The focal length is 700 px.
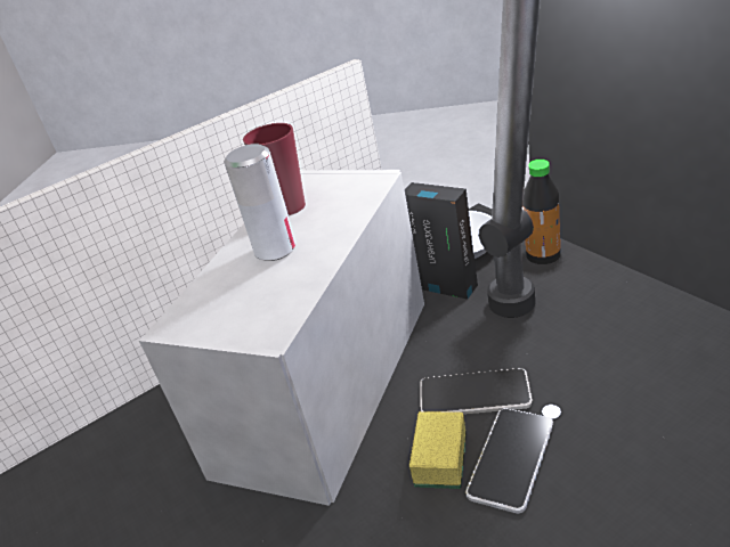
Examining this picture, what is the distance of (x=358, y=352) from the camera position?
872mm

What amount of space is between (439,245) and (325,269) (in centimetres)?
30.2

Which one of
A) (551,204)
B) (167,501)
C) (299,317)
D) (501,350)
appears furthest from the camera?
(551,204)

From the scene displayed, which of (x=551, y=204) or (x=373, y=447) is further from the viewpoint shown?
(x=551, y=204)

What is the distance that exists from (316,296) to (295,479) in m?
0.22

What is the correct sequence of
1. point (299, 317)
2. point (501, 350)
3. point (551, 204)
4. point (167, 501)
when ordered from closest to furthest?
point (299, 317) → point (167, 501) → point (501, 350) → point (551, 204)

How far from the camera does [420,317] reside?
108.2cm

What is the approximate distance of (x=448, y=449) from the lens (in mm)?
810

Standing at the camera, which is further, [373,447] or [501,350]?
[501,350]

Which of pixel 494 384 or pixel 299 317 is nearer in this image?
pixel 299 317

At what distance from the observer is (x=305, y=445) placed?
768mm

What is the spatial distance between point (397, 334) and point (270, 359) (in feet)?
1.09

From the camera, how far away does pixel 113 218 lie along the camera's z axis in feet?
4.20

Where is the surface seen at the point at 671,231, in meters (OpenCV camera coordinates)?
(0.520, -0.071, 1.181)

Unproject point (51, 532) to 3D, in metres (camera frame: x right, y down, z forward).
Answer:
(-0.391, 0.324, 0.870)

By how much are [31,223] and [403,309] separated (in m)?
0.67

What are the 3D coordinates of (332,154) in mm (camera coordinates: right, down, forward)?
(-70, -258, 1508)

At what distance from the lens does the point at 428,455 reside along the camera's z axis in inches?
31.84

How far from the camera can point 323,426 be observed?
79.0 centimetres

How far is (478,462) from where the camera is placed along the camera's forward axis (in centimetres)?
82.7

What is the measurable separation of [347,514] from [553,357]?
14.04 inches

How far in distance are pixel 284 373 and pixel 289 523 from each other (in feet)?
0.72

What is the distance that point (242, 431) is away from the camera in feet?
2.61
